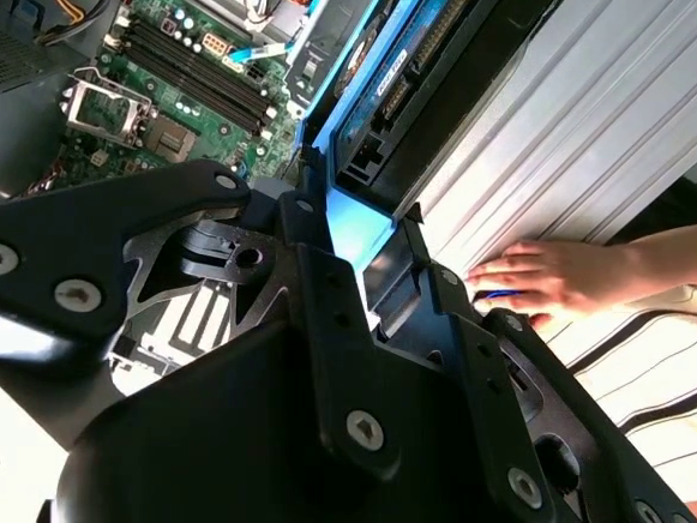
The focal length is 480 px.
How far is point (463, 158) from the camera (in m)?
0.47
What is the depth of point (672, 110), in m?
0.43
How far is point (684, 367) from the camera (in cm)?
59.0
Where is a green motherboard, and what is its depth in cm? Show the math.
Pixel: (258, 151)
Edge pixels: (181, 126), (239, 31)
Size in pixels = √((239 - 181)² + (126 - 31)²) = 111 px
Physical size ≈ 10.4 cm
Distance = focal length · physical size / size in pixels = 480 · 10.4 / 111 = 45.0 cm
